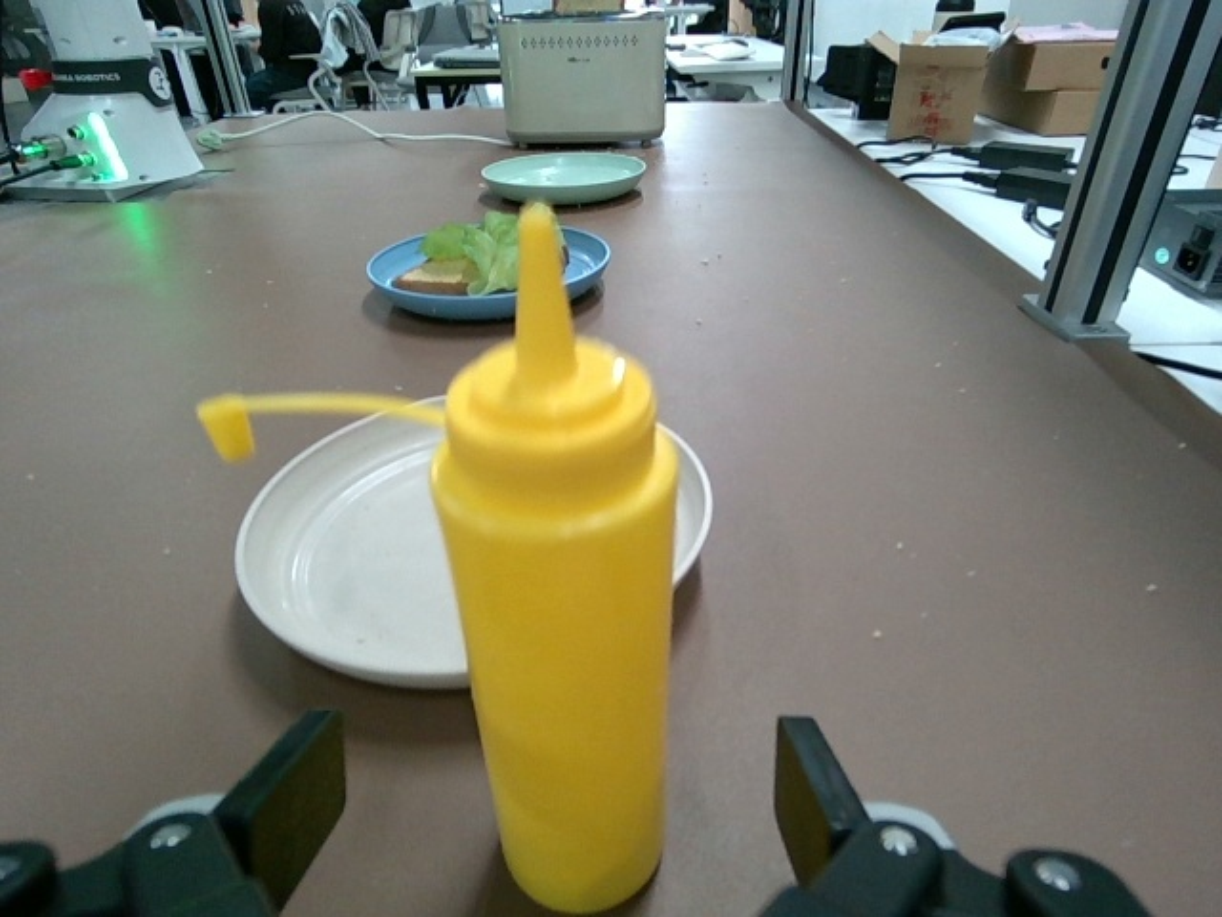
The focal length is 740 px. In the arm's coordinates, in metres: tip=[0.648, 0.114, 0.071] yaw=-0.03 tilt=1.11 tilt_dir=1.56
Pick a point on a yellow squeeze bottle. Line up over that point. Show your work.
Yellow squeeze bottle: at (554, 467)
Spot straight below the gripper: (567, 730)
Error right in the picture ≈ 0.004 m
Error up in the picture ≈ -0.004 m
Picture right, in the arm's axes = (cos(yaw), sin(yaw)) = (cos(-0.03), sin(-0.03)) = (1.000, -0.030)
Picture up, in the arm's axes = (-sin(yaw), cos(yaw)) = (0.030, 1.000)
Move = error right * picture right + error up * picture up = 0.004 * (1.000, -0.030) + (-0.004) * (0.030, 1.000) = (0.004, -0.004) m
New position = tip + move = (0.648, 0.114) + (0.004, -0.004) = (0.652, 0.110) m
Distance to move = sqrt(0.004^2 + (-0.004)^2) = 0.006 m
Lined up to begin with (within 0.02 m)? 0.006 < 0.02, so yes
